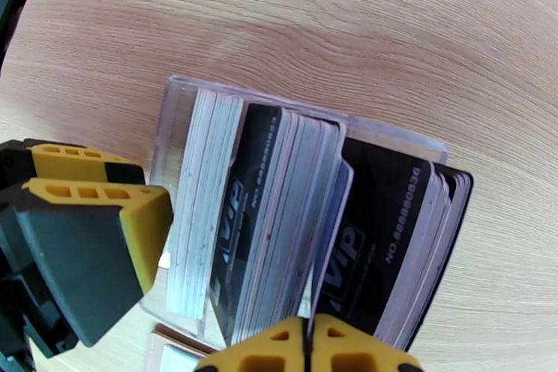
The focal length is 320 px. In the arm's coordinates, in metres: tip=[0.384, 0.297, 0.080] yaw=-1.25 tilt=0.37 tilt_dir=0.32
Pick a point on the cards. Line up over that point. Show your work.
Cards: at (256, 214)
Where the gripper would land: (308, 250)
Gap right in the picture ≈ -0.015 m
Gap up in the picture ≈ 0.037 m
Picture right, in the arm's axes = (cos(yaw), sin(yaw)) = (cos(-1.25), sin(-1.25)) = (0.315, -0.949)
Picture up, in the arm's axes = (-sin(yaw), cos(yaw)) = (0.949, 0.315)
Move = gap right · picture right + gap up · picture up = -0.015 · (0.315, -0.949) + 0.037 · (0.949, 0.315) = (0.030, 0.026) m
New position = tip + move = (0.384, 0.297) + (0.030, 0.026) = (0.414, 0.323) m
Length of the move = √(0.030² + 0.026²) = 0.040 m
Lined up before the move (within 0.02 m)? 0.040 ≥ 0.02, so no
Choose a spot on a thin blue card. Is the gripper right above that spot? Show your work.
Thin blue card: at (332, 229)
Where the gripper would land: (308, 250)
Gap right in the picture ≈ 0.006 m
Gap up in the picture ≈ 0.034 m
Picture right, in the arm's axes = (cos(yaw), sin(yaw)) = (cos(-1.25), sin(-1.25)) = (0.315, -0.949)
Picture up, in the arm's axes = (-sin(yaw), cos(yaw)) = (0.949, 0.315)
Move = gap right · picture right + gap up · picture up = 0.006 · (0.315, -0.949) + 0.034 · (0.949, 0.315) = (0.034, 0.005) m
New position = tip + move = (0.384, 0.297) + (0.034, 0.005) = (0.418, 0.302) m
Length of the move = √(0.034² + 0.005²) = 0.034 m
Lined up (within 0.02 m)? 0.034 ≥ 0.02, so no
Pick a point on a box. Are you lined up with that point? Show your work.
Box: at (169, 124)
Where the gripper would land: (308, 250)
Gap right in the picture ≈ -0.072 m
Gap up in the picture ≈ 0.067 m
Picture right, in the arm's axes = (cos(yaw), sin(yaw)) = (cos(-1.25), sin(-1.25)) = (0.315, -0.949)
Picture up, in the arm's axes = (-sin(yaw), cos(yaw)) = (0.949, 0.315)
Move = gap right · picture right + gap up · picture up = -0.072 · (0.315, -0.949) + 0.067 · (0.949, 0.315) = (0.041, 0.089) m
New position = tip + move = (0.384, 0.297) + (0.041, 0.089) = (0.425, 0.386) m
Length of the move = √(0.041² + 0.089²) = 0.098 m
Lined up (within 0.02 m)? 0.098 ≥ 0.02, so no
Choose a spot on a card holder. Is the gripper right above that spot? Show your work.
Card holder: at (169, 364)
Where the gripper would land: (308, 250)
Gap right in the picture ≈ -0.095 m
Gap up in the picture ≈ -0.089 m
Picture right, in the arm's axes = (cos(yaw), sin(yaw)) = (cos(-1.25), sin(-1.25)) = (0.315, -0.949)
Picture up, in the arm's axes = (-sin(yaw), cos(yaw)) = (0.949, 0.315)
Move = gap right · picture right + gap up · picture up = -0.095 · (0.315, -0.949) + (-0.089) · (0.949, 0.315) = (-0.114, 0.062) m
New position = tip + move = (0.384, 0.297) + (-0.114, 0.062) = (0.270, 0.359) m
Length of the move = √((-0.114)² + 0.062²) = 0.130 m
Lined up (within 0.02 m)? 0.130 ≥ 0.02, so no
